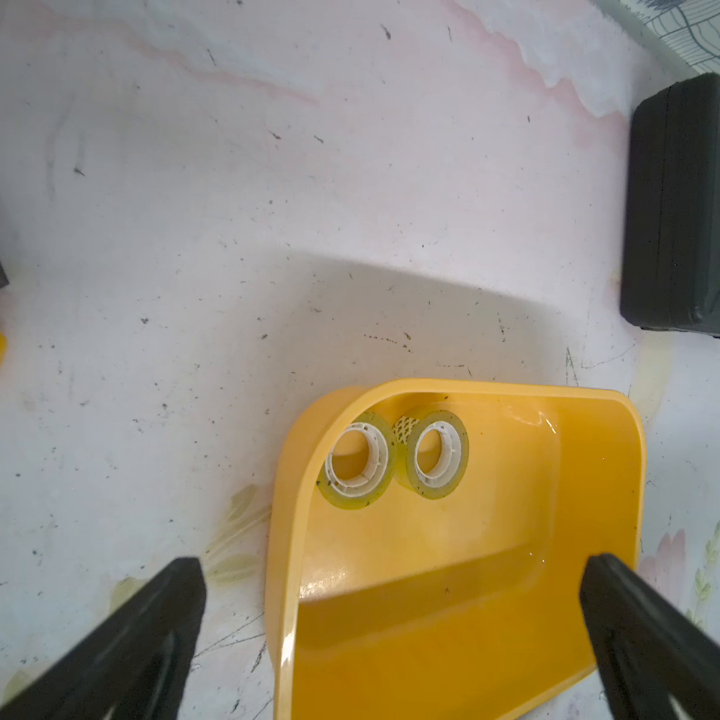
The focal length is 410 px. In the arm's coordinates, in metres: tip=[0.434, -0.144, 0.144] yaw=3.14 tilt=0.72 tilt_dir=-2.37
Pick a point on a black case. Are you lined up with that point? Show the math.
Black case: at (714, 168)
Spot straight below the gripper: (305, 502)
Offset right in the image ≈ 0.329 m
Offset up in the image ≈ 0.184 m
Image right, in the arm's axes = (cos(yaw), sin(yaw)) = (cos(3.14), sin(3.14)) = (-1.000, 0.002)
Image up, in the arm's axes = (-sin(yaw), cos(yaw)) = (-0.002, -1.000)
Move = offset right · image right + offset up · image up = 0.329 · (-1.000, 0.002) + 0.184 · (-0.002, -1.000) = (-0.329, -0.183) m
Goal = tip + move = (0.434, -0.144) + (-0.329, -0.183) = (0.105, -0.327) m
Distance to move = √((-0.329)² + (-0.183)²) = 0.376 m
Lined up (within 0.02 m)? 0.376 ≥ 0.02, so no
